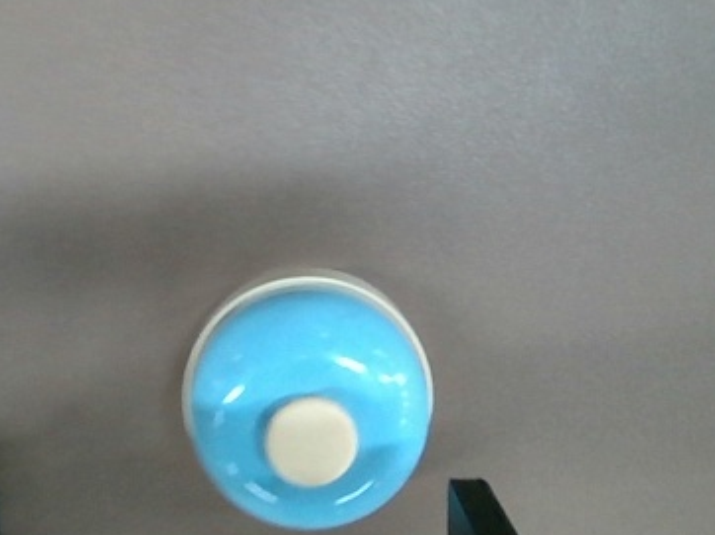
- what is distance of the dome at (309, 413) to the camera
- 16.9 cm
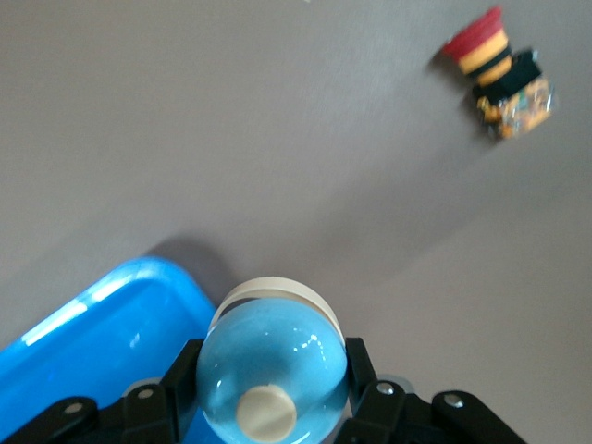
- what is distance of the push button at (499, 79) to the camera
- 22.7 cm
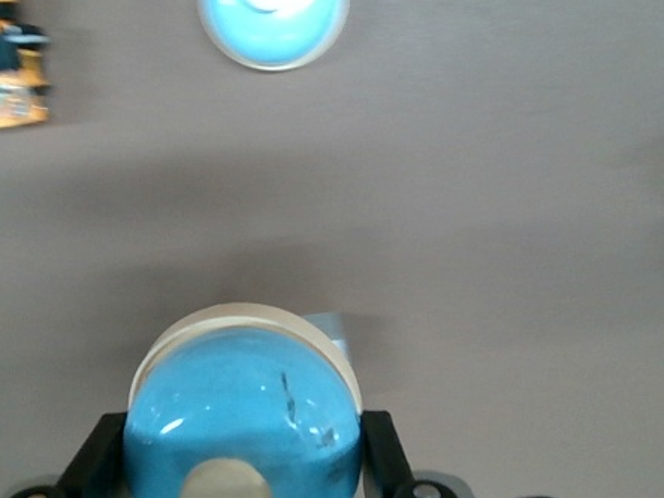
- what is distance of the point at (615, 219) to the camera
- 29.8 cm
